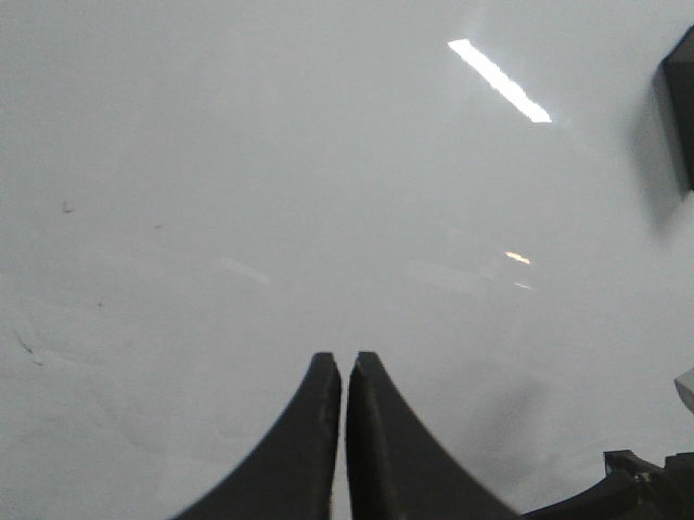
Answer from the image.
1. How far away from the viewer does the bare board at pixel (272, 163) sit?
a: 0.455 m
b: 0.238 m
b
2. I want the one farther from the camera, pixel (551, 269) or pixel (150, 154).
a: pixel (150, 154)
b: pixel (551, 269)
b
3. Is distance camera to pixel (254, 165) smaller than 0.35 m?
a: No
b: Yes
b
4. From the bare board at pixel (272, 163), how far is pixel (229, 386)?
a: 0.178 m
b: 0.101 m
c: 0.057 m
b
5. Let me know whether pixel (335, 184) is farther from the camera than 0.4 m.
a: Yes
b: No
b
